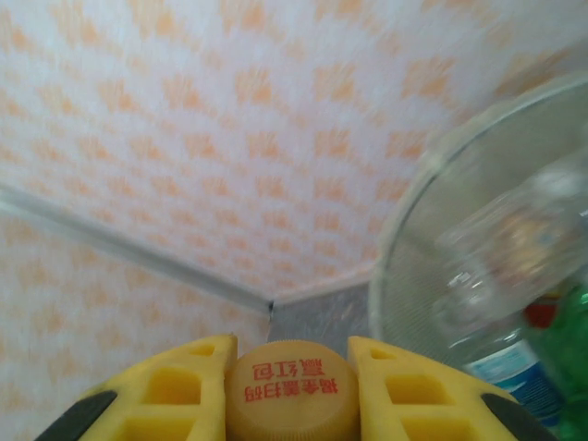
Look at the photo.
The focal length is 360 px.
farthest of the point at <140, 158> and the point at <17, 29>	The point at <140, 158>.
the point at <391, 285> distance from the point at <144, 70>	36 centimeters.
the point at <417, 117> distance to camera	41 centimeters.
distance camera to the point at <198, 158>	54 centimeters.
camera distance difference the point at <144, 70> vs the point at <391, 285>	13 centimeters.
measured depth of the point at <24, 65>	44 centimeters.
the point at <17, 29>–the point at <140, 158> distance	21 centimeters.
